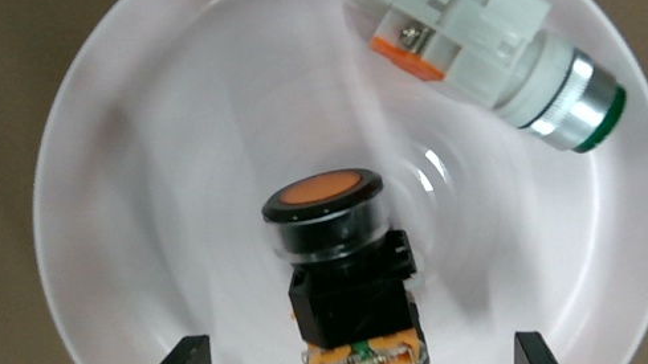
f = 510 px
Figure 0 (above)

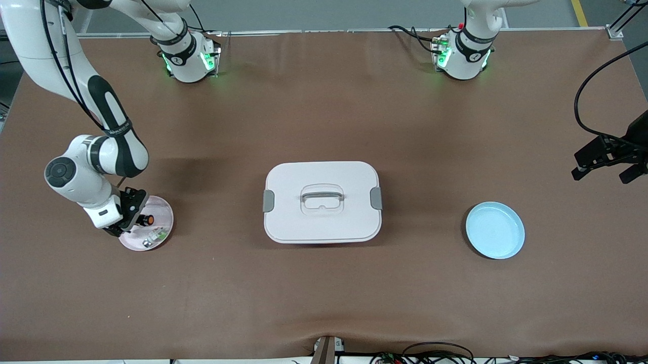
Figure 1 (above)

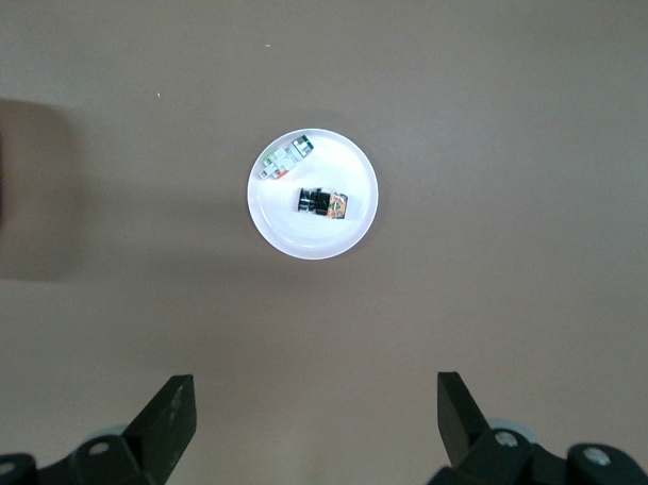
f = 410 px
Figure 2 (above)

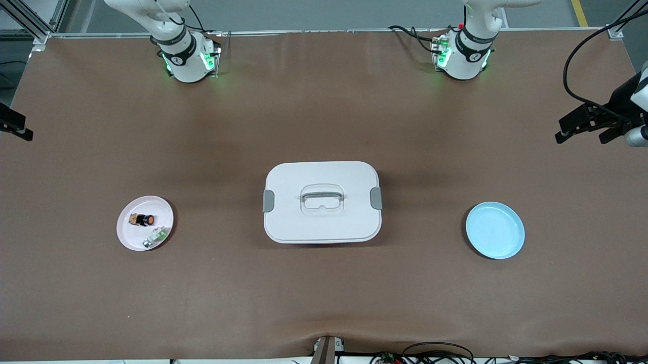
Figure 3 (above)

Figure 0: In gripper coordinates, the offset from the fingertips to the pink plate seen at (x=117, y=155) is 3 inches left, 2 inches up and 0 inches back.
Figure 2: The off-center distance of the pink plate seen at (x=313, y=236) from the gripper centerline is 1 inch left.
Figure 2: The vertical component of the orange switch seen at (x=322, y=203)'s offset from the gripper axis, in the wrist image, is 2 inches up.
